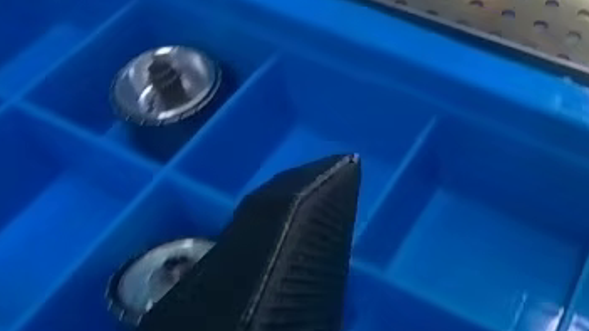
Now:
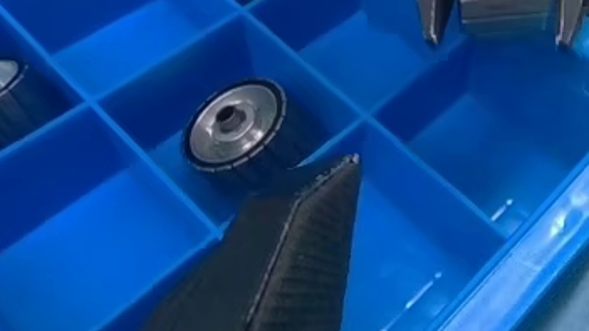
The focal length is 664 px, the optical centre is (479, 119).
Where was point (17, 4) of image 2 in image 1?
out of view
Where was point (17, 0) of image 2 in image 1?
out of view
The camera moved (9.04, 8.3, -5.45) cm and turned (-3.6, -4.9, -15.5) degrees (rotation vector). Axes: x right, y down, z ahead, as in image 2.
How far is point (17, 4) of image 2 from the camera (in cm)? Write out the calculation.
In image 1: out of view, so can't triangulate
Depth by eye ≈ 20.8 cm
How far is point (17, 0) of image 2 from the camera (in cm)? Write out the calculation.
In image 1: out of view, so can't triangulate
Depth by eye ≈ 20.8 cm
